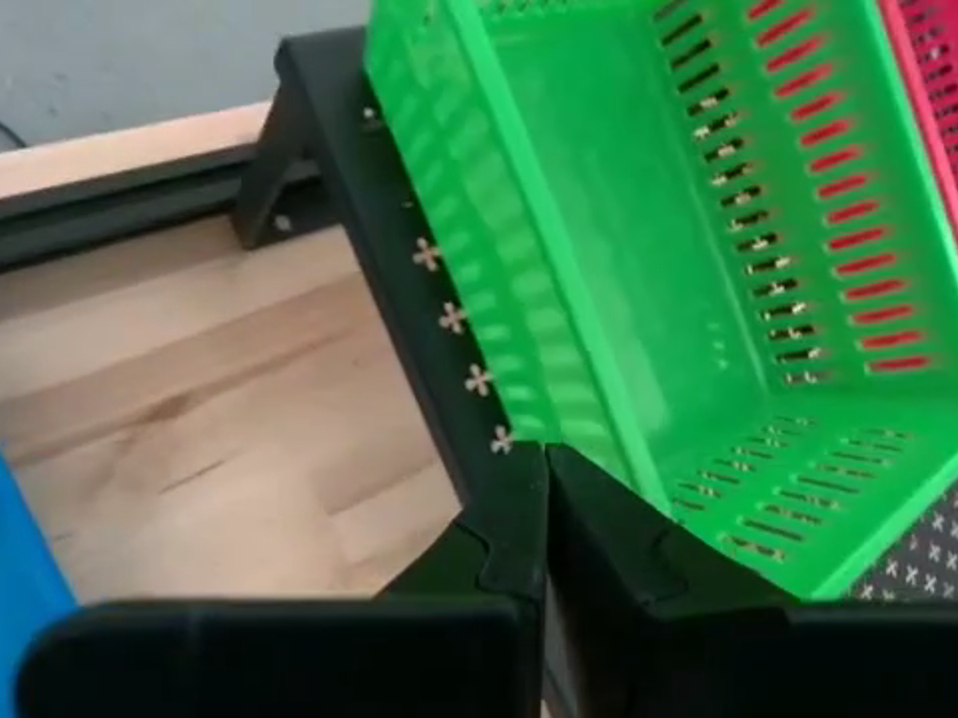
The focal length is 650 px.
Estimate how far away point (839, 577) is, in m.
0.13
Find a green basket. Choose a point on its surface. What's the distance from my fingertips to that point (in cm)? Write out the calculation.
Where the fingertips would meet: at (546, 478), depth ≈ 11.0 cm
Green basket: at (661, 148), depth ≈ 19.0 cm
Ahead = object depth - fingertip depth = 19.0 - 11.0 = 8.0 cm
Right of the fingertips ≈ 4.2 cm
Down from the fingertips ≈ -8.3 cm
Distance = √(ahead² + right² + down²) = √(8.0² + 4.2² + (-8.3)²) = 12.3 cm
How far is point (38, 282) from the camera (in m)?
0.23
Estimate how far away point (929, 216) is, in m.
0.15
